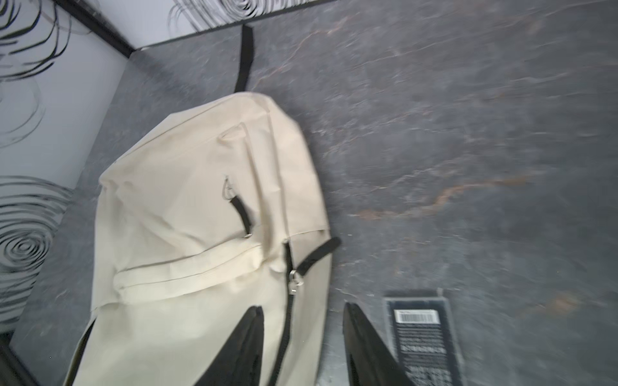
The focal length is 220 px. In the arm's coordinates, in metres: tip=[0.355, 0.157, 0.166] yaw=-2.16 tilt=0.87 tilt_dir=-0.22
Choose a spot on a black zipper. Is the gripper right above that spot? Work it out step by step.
Black zipper: at (294, 275)
Spot straight below the gripper: (361, 290)
Error right in the image ≈ -0.049 m
Error up in the image ≈ 0.014 m
Image right, in the arm's axes = (cos(yaw), sin(yaw)) = (cos(-2.16), sin(-2.16)) = (-0.556, -0.831)
Image up, in the arm's axes = (-sin(yaw), cos(yaw)) = (0.831, -0.556)
Move = error right × image right + error up × image up = -0.049 × (-0.556, -0.831) + 0.014 × (0.831, -0.556) = (0.039, 0.033) m
Goal = tip + move = (0.355, 0.157) + (0.039, 0.033) = (0.394, 0.190) m
Distance to move = √(0.039² + 0.033²) = 0.051 m
Lined up (within 0.02 m)? 0.051 ≥ 0.02, so no
